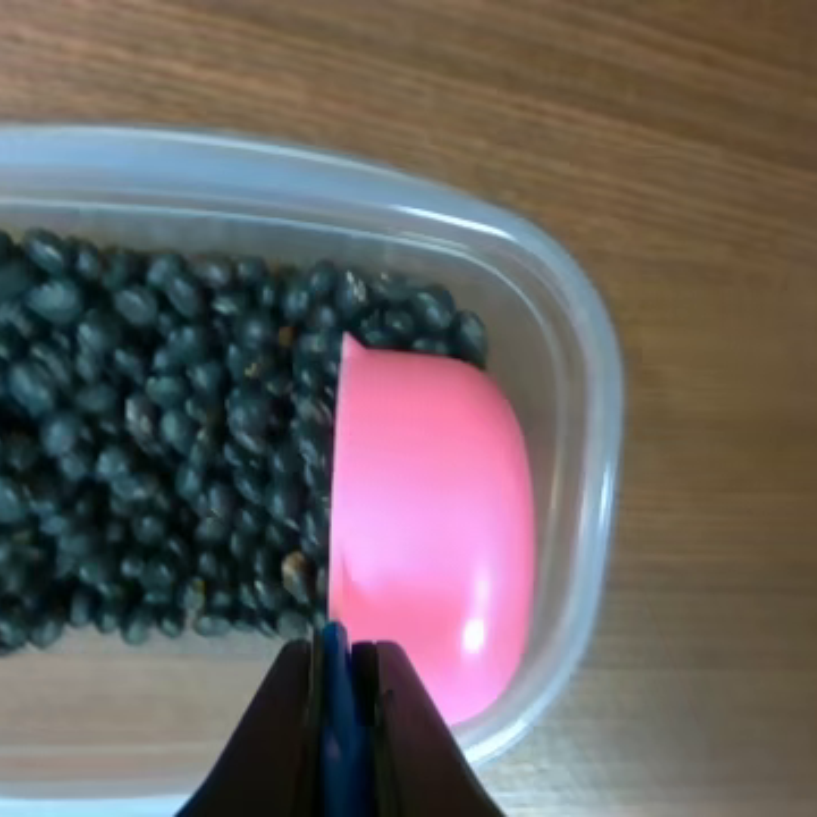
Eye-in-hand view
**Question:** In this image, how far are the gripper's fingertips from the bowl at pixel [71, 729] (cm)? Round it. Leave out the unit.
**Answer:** 14

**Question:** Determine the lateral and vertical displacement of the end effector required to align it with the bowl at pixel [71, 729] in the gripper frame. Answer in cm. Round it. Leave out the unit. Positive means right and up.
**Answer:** -8, -9

